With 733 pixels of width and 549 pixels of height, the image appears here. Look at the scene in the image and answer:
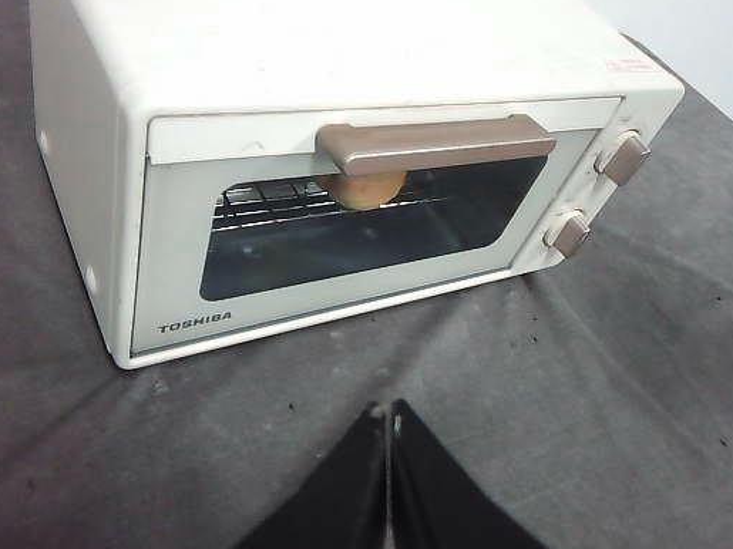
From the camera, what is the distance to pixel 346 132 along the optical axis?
0.978 ft

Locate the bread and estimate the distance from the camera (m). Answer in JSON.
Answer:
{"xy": [366, 188], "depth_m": 0.366}

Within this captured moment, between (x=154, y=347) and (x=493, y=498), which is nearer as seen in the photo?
(x=154, y=347)

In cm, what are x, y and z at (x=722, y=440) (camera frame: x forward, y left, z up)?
(50.6, -28.1, -13.1)

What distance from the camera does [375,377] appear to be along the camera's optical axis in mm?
447

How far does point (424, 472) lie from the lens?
0.09 metres

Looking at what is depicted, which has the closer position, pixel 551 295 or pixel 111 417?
pixel 111 417

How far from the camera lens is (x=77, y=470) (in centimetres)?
34.9

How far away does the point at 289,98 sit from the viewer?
0.28 metres

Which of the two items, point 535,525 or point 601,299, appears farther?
point 601,299

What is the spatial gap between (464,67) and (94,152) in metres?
0.19

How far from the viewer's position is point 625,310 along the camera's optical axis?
0.58 metres

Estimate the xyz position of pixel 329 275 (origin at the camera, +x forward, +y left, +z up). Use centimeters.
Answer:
(41.1, 2.3, 0.0)

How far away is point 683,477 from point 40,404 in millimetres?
430

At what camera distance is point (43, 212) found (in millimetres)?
461

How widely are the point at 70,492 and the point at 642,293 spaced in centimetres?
50.2

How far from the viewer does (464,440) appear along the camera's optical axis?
1.419 ft

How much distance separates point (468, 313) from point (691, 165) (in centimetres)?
50.1
